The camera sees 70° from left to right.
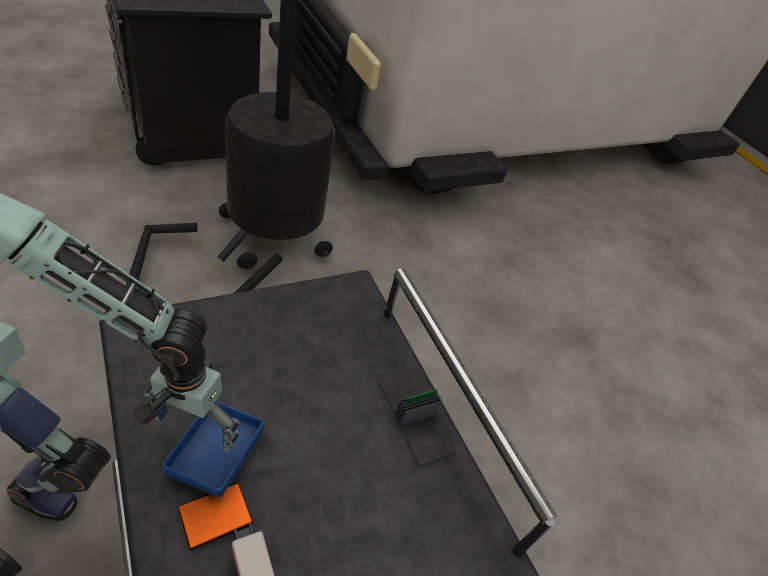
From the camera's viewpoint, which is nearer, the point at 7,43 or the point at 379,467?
the point at 379,467

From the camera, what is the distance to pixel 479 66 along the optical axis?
2.565m

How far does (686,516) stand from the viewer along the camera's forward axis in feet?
6.616

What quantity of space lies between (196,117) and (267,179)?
82.2 cm

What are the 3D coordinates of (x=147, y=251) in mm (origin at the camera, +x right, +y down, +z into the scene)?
(-1048, -162, 2430)

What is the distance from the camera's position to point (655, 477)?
82.98 inches

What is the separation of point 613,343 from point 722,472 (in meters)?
0.671

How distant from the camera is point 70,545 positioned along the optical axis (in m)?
1.584

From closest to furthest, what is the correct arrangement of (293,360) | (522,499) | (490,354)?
(293,360), (522,499), (490,354)

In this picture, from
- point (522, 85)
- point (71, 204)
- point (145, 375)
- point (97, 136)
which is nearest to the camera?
point (145, 375)

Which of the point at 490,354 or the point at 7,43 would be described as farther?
the point at 7,43

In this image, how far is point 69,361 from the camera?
1.988 meters

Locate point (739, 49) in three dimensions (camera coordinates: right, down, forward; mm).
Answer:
(2106, -1413, 3249)

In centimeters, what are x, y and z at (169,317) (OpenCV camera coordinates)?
(-31.2, 4.3, 79.7)

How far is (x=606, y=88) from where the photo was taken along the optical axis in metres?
3.023

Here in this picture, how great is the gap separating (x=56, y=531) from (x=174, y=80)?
190.1 cm

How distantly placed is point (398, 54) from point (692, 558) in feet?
7.554

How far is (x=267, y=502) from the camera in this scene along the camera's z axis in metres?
1.000

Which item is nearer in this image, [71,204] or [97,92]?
[71,204]

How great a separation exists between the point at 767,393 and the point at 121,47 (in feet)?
10.859

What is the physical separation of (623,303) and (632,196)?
1081mm

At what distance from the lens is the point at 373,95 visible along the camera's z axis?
9.075 feet

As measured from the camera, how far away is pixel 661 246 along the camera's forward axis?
3.207 m
